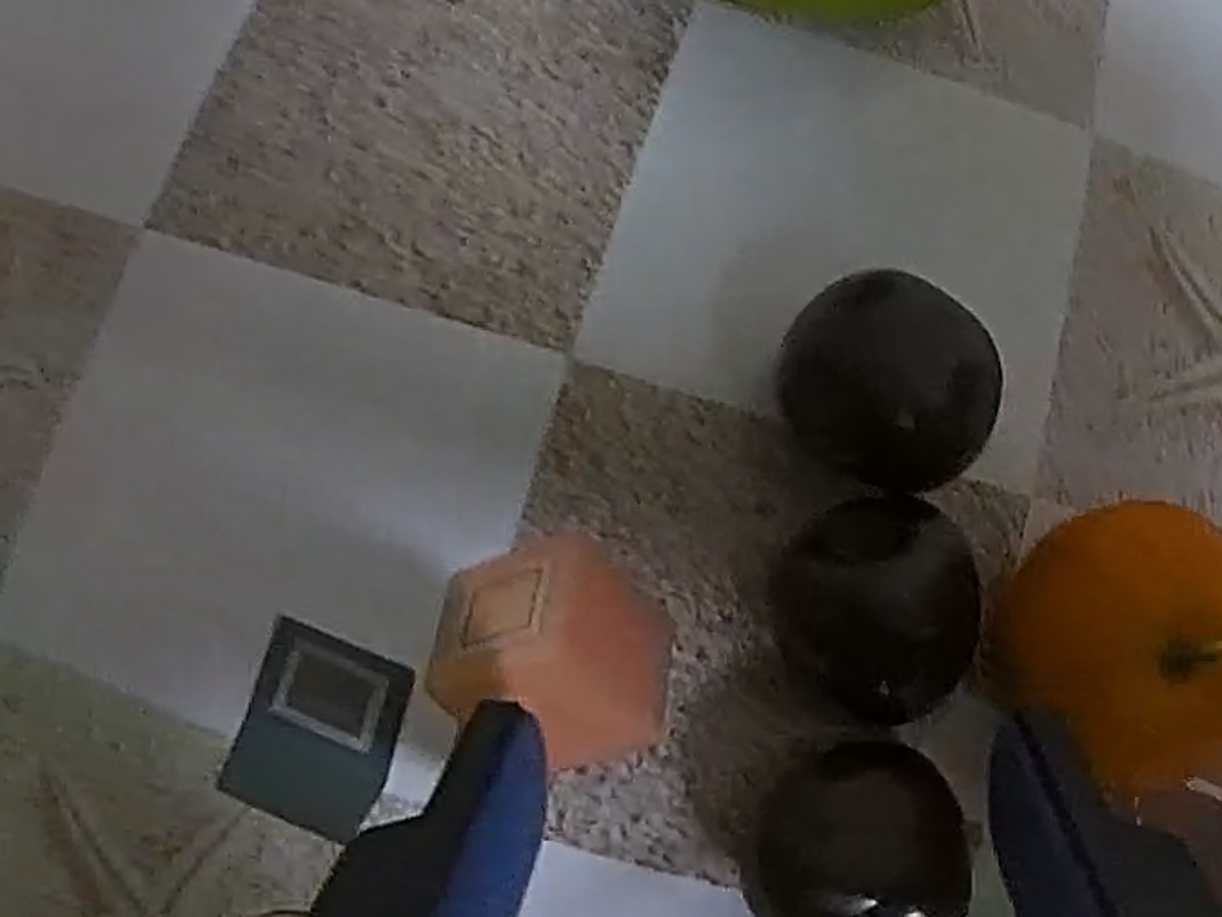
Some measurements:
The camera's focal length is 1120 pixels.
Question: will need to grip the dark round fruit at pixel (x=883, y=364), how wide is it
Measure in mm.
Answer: 28 millimeters

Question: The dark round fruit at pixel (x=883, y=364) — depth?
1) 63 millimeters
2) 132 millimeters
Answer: 2

